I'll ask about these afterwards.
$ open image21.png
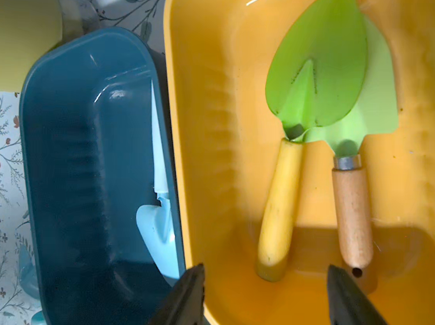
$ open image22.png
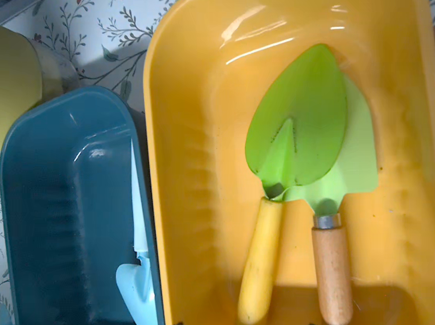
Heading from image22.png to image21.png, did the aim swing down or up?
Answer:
down
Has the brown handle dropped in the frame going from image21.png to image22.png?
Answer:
yes
